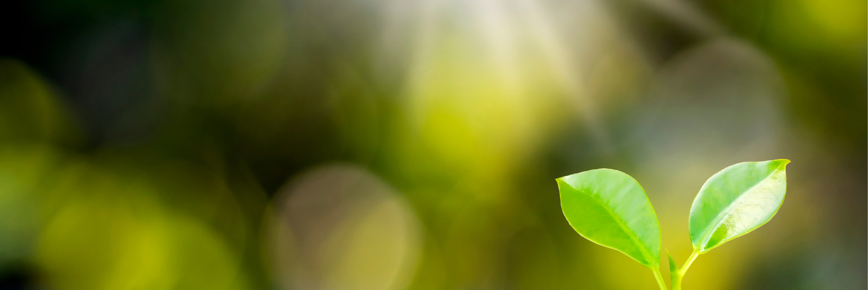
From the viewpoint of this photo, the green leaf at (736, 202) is 12.8 cm away.
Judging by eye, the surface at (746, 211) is 12.7 cm from the camera.
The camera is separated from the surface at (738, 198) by 12.9 cm.
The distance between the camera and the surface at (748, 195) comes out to 12.9 cm.
